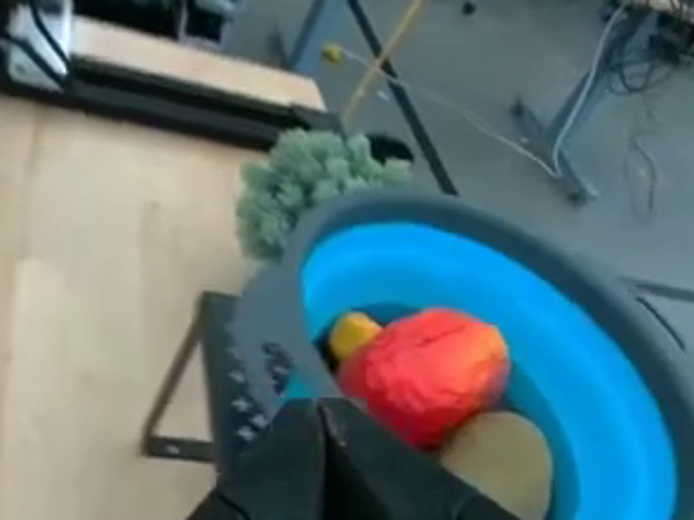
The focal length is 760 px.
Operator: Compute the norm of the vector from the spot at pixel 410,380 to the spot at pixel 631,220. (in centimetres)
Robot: ~306.2 cm
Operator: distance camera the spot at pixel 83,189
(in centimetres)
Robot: 61.7 cm.
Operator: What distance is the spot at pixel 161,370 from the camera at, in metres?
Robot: Its depth is about 0.513 m.
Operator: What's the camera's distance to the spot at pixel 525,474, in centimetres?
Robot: The depth is 31.8 cm.
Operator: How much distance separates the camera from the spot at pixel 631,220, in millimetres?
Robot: 3178 mm from the camera.
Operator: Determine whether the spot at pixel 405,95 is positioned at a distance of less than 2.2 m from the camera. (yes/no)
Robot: No
